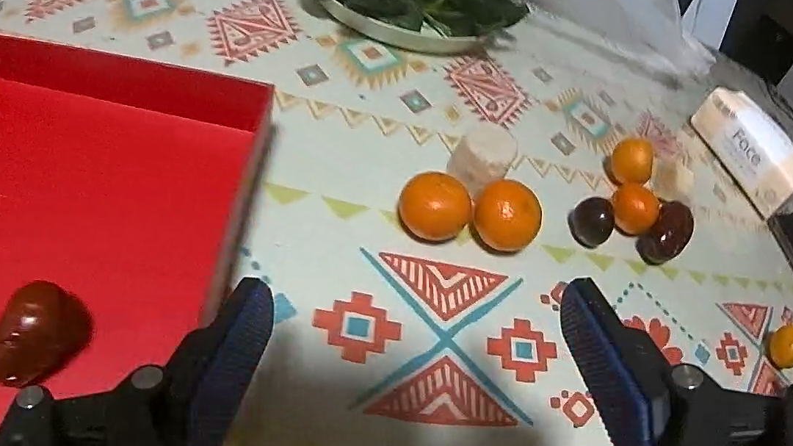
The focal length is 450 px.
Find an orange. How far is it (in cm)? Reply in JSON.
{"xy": [435, 203], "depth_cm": 20.8}
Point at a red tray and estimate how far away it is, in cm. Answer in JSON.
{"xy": [100, 176], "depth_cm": 18.1}
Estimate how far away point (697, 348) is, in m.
0.222
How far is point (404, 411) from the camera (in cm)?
16.1
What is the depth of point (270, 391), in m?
0.150
